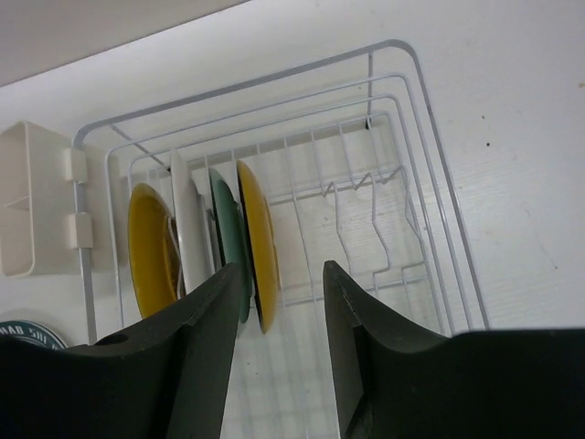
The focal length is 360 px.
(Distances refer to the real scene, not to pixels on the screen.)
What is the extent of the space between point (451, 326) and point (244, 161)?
10.80 inches

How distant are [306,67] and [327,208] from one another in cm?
14.1

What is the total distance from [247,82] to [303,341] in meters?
0.253

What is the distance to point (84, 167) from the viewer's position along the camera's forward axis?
12.53 inches

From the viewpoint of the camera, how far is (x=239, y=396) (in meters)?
0.374

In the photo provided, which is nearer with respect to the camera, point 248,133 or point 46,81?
point 248,133

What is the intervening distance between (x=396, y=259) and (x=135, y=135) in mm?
338

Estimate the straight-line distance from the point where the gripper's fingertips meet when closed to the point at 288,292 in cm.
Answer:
23.7

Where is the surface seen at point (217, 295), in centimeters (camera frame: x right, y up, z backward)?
(-2.2, -2.1, -10.4)

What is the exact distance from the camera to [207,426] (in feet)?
0.294

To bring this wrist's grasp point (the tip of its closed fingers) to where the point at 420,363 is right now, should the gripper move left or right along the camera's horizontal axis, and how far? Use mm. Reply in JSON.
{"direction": "right", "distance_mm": 20}

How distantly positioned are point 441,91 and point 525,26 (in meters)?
0.110

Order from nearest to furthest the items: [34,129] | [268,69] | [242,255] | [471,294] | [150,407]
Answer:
[150,407] → [242,255] → [34,129] → [471,294] → [268,69]

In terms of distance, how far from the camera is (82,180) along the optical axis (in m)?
0.314

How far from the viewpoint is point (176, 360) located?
0.069 m

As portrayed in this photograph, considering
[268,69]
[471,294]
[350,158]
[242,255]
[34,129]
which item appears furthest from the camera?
[268,69]

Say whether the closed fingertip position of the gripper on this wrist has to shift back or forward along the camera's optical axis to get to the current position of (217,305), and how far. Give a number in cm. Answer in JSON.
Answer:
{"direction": "back", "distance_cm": 4.8}

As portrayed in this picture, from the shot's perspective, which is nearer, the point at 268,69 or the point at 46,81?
the point at 268,69

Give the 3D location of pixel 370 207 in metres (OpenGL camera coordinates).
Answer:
(0.079, 0.016, -0.377)

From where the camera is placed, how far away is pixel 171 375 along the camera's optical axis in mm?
66

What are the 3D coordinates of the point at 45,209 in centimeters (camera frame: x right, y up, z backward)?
(-19.7, 1.0, -28.2)

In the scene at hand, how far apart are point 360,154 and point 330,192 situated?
0.171 ft

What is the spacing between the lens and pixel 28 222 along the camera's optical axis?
0.290 m

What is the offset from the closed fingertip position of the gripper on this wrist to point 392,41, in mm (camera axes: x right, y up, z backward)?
(82, 161, -132)

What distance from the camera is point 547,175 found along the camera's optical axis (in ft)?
1.146

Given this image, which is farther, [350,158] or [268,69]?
[268,69]

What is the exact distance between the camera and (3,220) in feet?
0.944
